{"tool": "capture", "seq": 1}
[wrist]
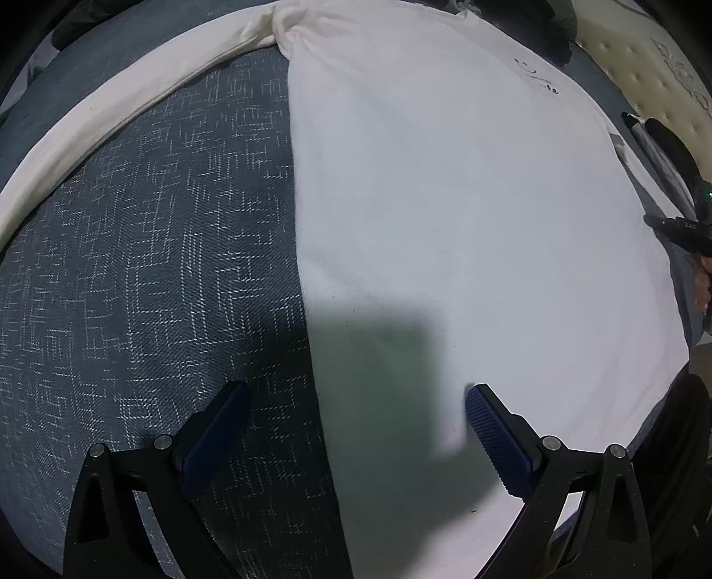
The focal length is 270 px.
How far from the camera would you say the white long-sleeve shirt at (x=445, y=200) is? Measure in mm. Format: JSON {"value_mm": 173}
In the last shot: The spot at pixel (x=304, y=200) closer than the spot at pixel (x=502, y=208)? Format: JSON {"value": true}
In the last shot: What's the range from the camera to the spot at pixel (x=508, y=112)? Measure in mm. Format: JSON {"value_mm": 226}
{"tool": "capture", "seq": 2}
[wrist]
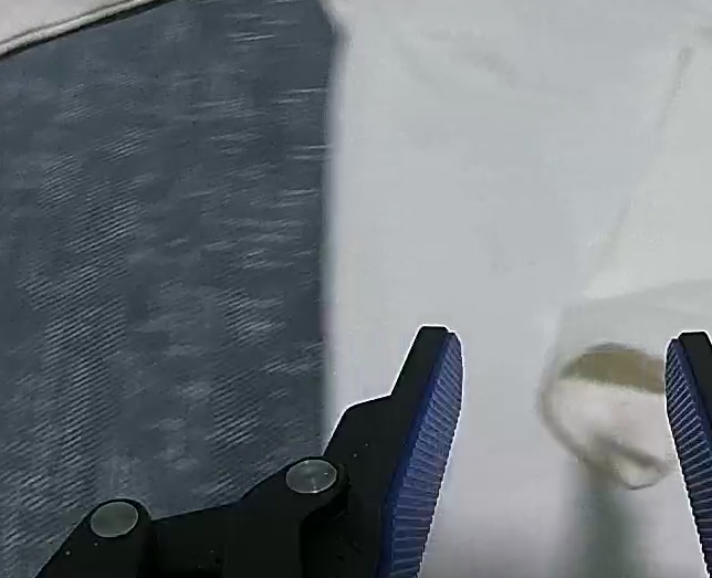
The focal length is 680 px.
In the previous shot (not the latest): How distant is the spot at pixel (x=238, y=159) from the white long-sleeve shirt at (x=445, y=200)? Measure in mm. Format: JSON {"value_mm": 143}
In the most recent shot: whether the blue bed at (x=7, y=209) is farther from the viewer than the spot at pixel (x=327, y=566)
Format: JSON {"value": true}
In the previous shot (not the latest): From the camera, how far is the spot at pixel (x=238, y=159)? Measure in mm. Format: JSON {"value_mm": 152}
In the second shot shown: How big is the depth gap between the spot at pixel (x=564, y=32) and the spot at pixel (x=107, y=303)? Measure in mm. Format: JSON {"value_mm": 60}
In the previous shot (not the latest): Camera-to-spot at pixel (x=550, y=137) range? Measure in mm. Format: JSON {"value_mm": 232}
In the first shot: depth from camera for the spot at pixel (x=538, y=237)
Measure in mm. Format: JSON {"value_mm": 183}
